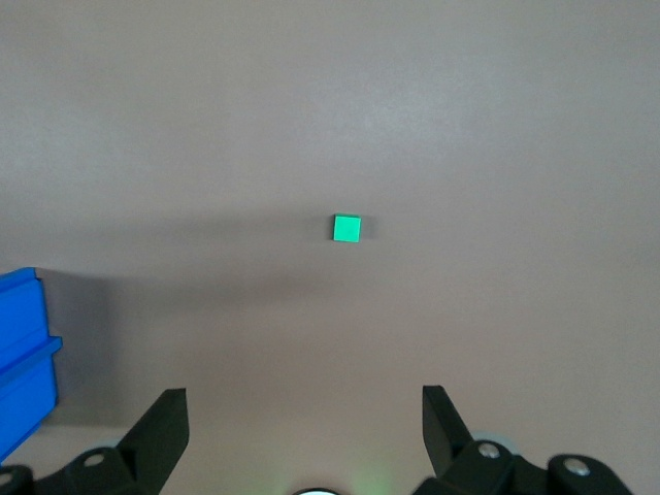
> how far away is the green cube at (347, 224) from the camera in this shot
56.8 cm.
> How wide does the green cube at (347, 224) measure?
3.8 cm.
